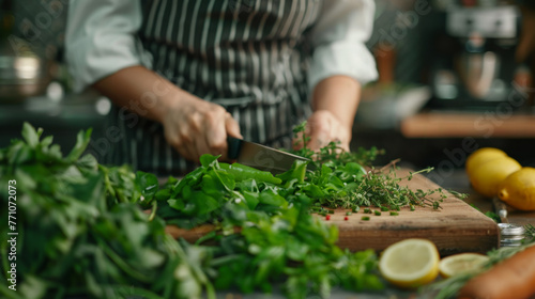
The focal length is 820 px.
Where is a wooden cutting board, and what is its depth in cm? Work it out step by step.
Pixel: (404, 224)
Edge pixels: (167, 231), (494, 224)
Apparent size = sqrt((494 - 167)**2 + (231 - 224)**2) = 327 px
Physical size ~ 36.7 cm
Depth = focal length * physical size / apparent size = 820 * 36.7 / 327 = 92.0 cm
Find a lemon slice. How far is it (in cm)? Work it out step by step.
Pixel: (410, 263)
Edge pixels: (379, 268), (439, 257)
Apparent size = sqrt((439 - 379)**2 + (268 - 257)**2) = 61 px
Physical size ~ 6.1 cm
Depth = focal length * physical size / apparent size = 820 * 6.1 / 61 = 82.0 cm
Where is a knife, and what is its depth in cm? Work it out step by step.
Pixel: (261, 156)
Edge pixels: (228, 147), (312, 168)
Apparent size = sqrt((312 - 228)**2 + (168 - 147)**2) = 87 px
Physical size ~ 11.4 cm
Depth = focal length * physical size / apparent size = 820 * 11.4 / 87 = 107.4 cm
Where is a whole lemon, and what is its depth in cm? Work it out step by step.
Pixel: (492, 174)
Edge pixels: (472, 186), (516, 160)
Apparent size = sqrt((516 - 472)**2 + (186 - 160)**2) = 51 px
Physical size ~ 7.1 cm
Depth = focal length * physical size / apparent size = 820 * 7.1 / 51 = 114.2 cm
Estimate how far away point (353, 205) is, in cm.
96.5
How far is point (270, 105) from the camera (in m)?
1.34
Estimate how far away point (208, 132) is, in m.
1.13
